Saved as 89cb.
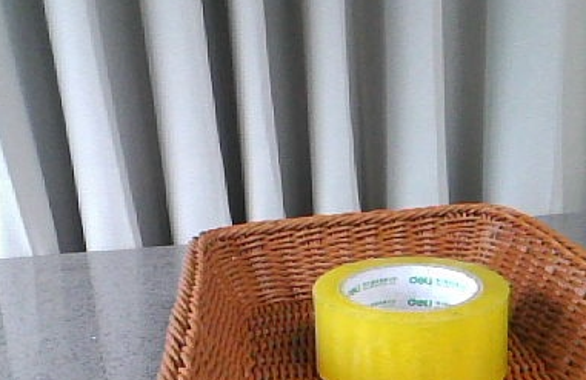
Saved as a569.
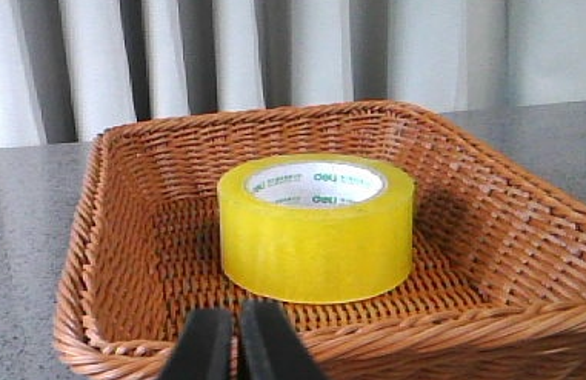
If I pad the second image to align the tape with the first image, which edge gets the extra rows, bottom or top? top
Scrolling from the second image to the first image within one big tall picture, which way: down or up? up
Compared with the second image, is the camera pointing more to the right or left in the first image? left
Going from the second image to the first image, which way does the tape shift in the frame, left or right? right
